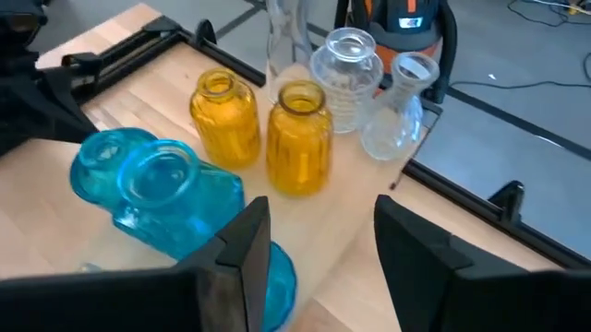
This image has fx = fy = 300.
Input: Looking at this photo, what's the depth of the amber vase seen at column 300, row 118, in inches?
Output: 9.2 inches
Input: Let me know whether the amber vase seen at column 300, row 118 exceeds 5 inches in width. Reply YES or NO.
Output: NO
